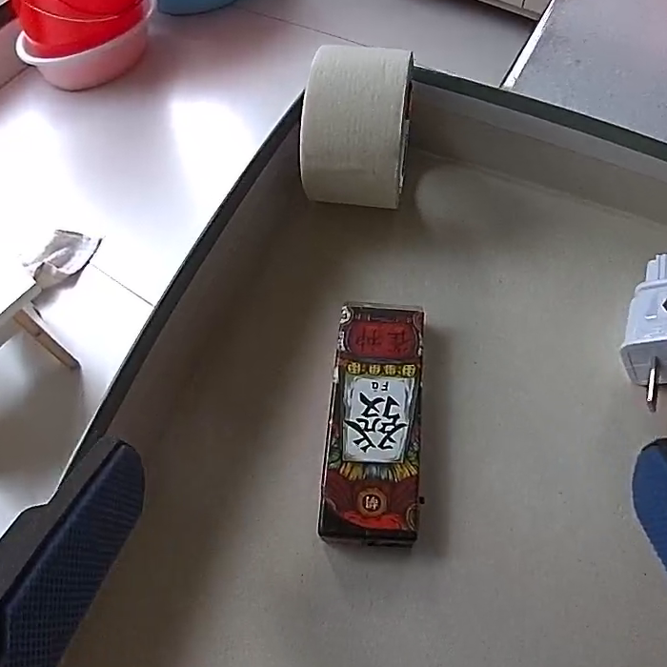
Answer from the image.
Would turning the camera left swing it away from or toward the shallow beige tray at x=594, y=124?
away from
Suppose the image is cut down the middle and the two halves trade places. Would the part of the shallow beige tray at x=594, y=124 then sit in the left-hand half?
yes
